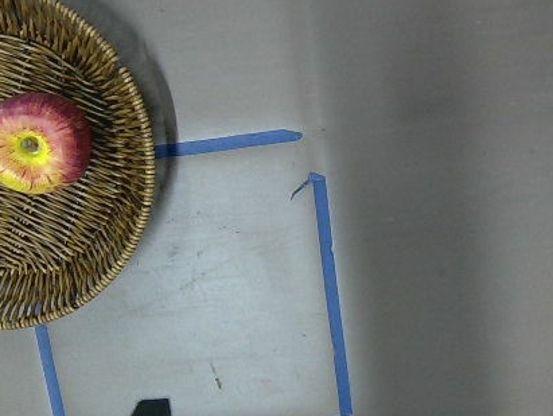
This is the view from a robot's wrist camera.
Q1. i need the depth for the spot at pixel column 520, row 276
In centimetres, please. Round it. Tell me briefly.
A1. Around 49 cm.

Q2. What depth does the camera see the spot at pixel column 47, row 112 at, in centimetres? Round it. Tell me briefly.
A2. Estimated at 42 cm.

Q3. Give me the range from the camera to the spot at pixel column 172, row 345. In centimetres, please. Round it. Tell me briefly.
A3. Close to 52 cm.

